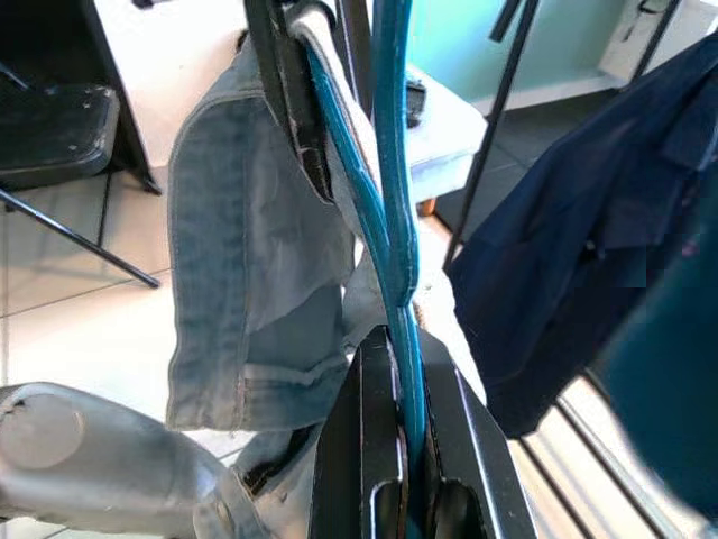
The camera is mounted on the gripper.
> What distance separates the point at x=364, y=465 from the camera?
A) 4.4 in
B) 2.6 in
B
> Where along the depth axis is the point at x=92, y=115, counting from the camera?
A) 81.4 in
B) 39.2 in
B
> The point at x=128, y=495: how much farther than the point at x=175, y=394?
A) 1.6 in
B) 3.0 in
B
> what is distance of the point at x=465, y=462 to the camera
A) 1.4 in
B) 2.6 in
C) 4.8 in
B
